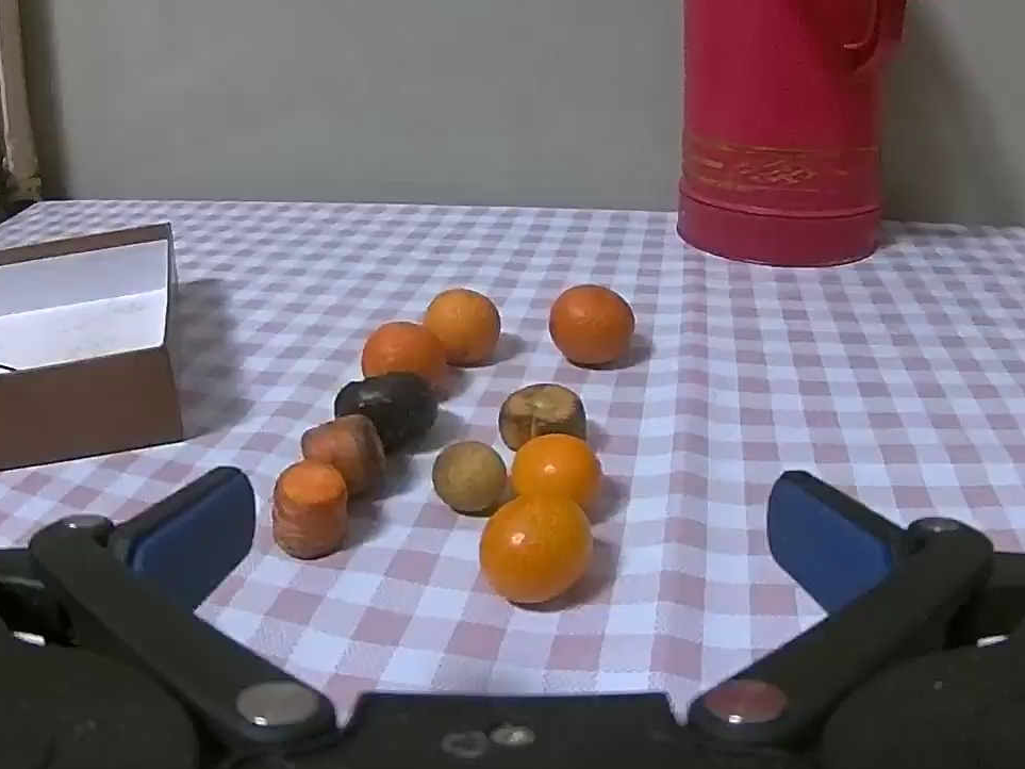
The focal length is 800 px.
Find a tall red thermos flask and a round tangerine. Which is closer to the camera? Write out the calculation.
Tall red thermos flask: pixel (778, 58), depth: about 47.5 cm
Round tangerine: pixel (535, 543), depth: about 22.7 cm
Compare the depths: 22.7 < 47.5
Closer to the camera: round tangerine
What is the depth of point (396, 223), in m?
0.64
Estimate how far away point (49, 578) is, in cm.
7.2
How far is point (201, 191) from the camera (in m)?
0.78
